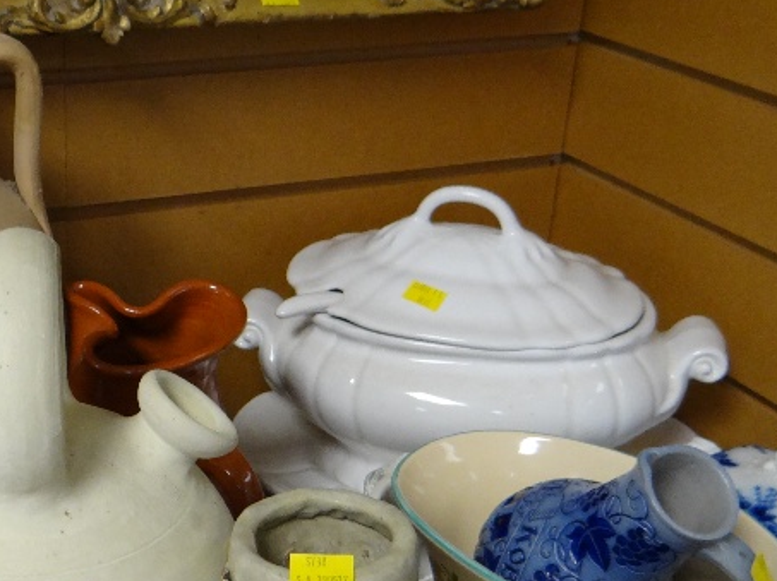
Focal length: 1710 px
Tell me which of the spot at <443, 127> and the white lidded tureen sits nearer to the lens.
The white lidded tureen.
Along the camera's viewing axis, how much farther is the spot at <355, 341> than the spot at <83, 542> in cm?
About 28.5 cm.
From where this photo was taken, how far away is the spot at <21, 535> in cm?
About 84.3 cm.
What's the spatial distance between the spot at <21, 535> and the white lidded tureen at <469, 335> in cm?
About 38.1 cm.
